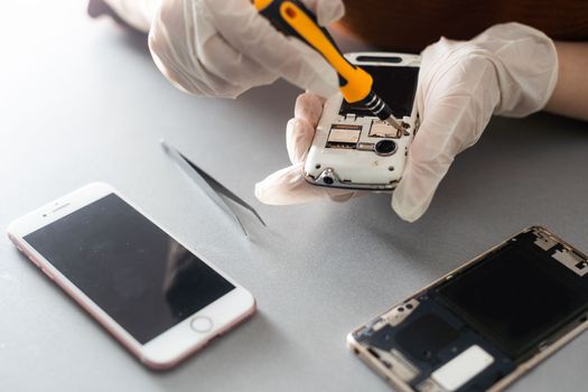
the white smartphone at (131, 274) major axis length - 12.9 cm
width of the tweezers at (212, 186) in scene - 1.1 cm
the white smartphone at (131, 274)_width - 6.4 cm
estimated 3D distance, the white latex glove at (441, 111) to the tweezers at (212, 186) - 15.3 cm
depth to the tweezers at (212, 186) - 70.2 cm
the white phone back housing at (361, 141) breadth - 5.6 cm
